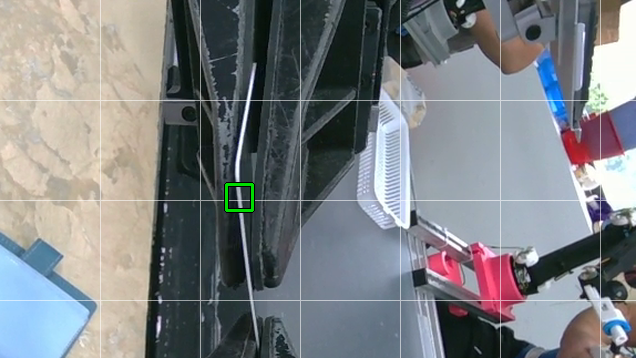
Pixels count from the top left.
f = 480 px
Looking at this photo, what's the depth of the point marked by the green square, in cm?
10.6 cm.
